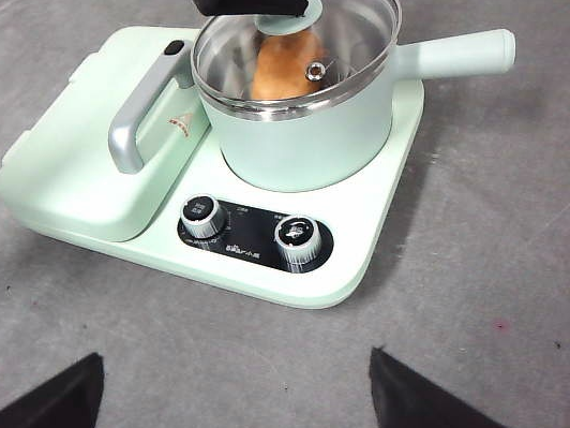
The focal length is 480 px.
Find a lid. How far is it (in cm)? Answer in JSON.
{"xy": [264, 68], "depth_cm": 36.7}
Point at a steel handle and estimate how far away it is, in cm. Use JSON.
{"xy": [174, 64], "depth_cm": 42.2}
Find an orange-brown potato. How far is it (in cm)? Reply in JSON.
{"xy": [285, 55], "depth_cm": 36.5}
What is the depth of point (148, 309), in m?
0.44
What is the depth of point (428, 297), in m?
0.38
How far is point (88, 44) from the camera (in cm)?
72.7
